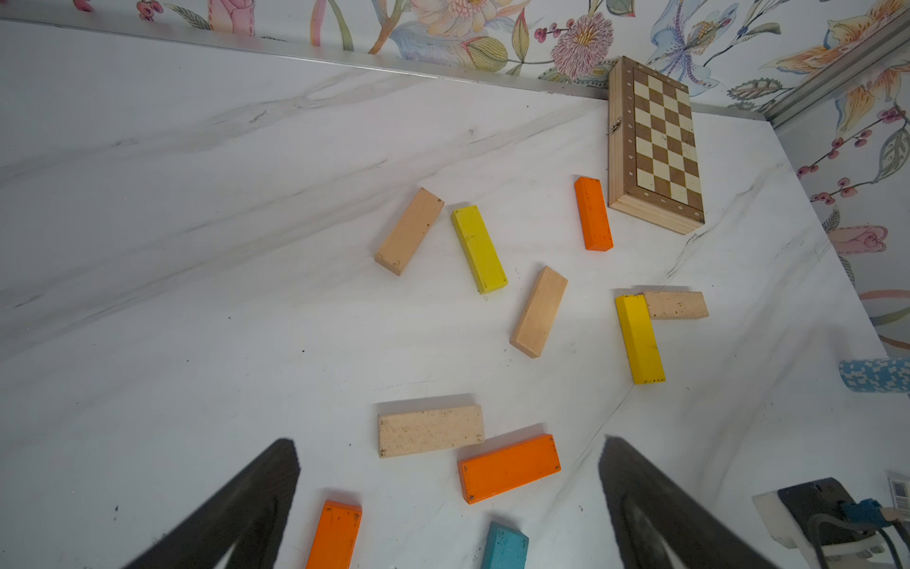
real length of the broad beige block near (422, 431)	0.09 m
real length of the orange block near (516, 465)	0.09 m
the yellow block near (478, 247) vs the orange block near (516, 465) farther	the yellow block
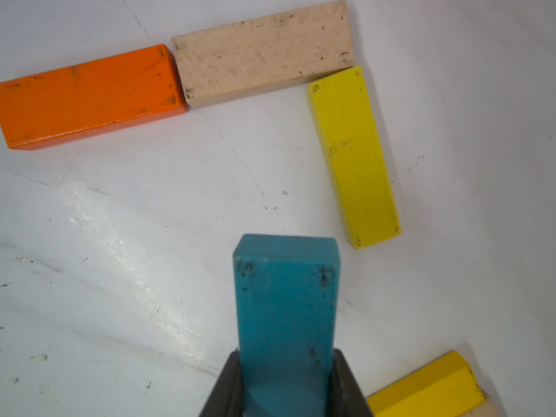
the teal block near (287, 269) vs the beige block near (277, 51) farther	the beige block
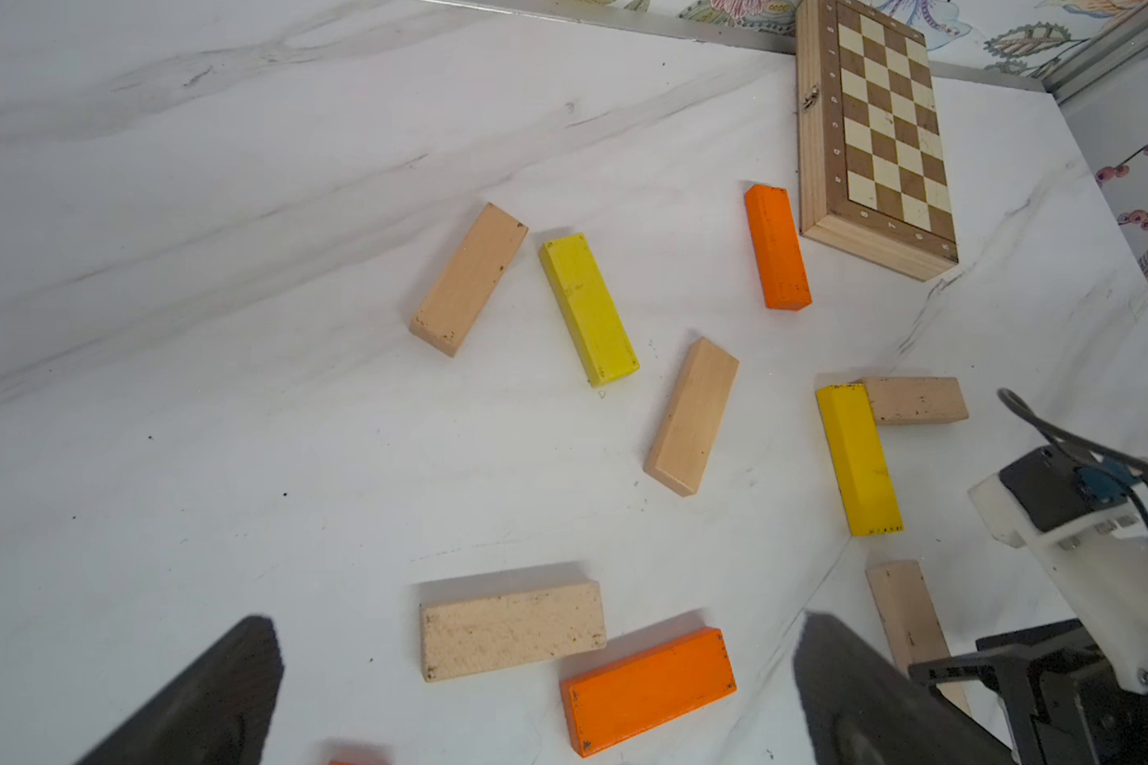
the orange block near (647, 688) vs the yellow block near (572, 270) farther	the yellow block
